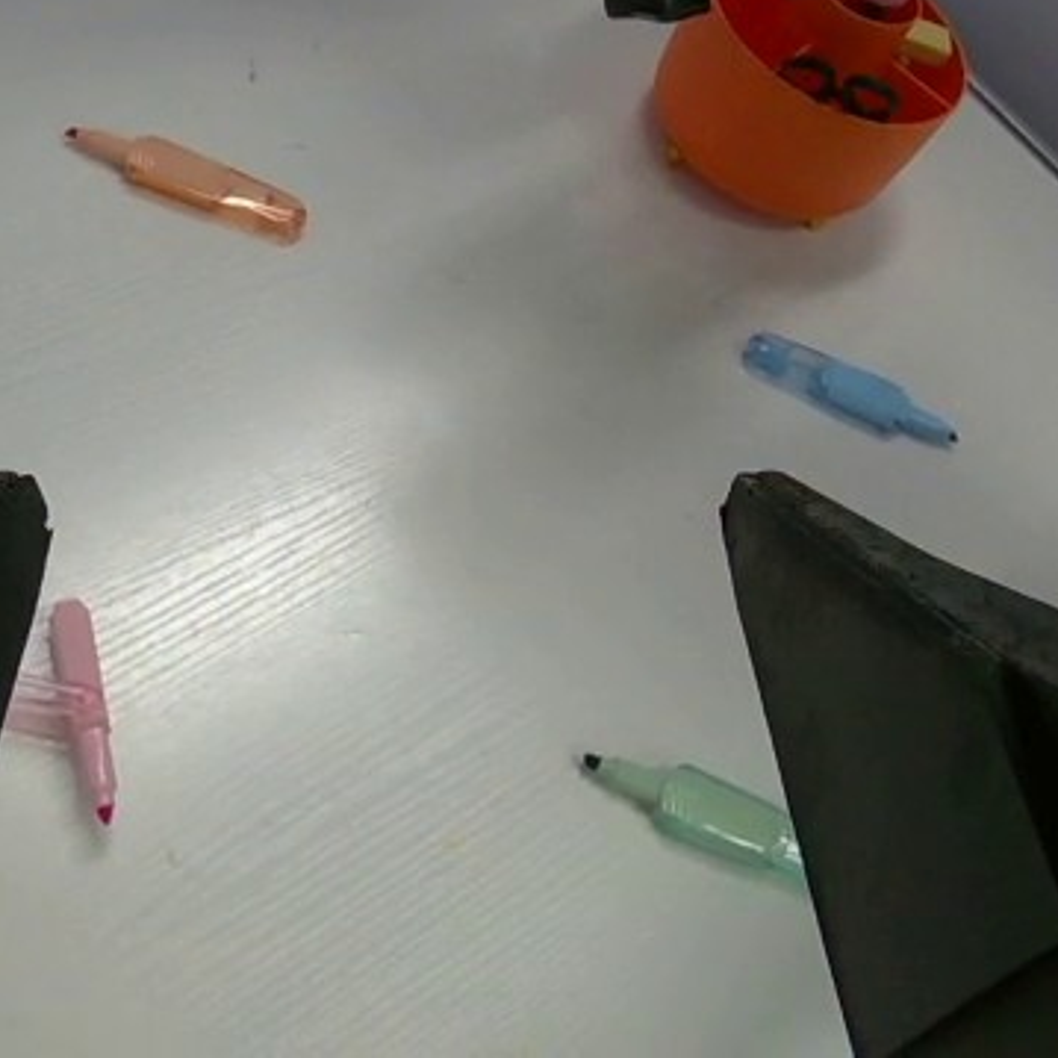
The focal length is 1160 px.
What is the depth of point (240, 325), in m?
0.505
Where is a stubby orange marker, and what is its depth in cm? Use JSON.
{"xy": [160, 166], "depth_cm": 53.1}
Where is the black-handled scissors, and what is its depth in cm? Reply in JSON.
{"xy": [867, 98], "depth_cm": 58.4}
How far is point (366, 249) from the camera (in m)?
0.547
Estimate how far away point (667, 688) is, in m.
0.465
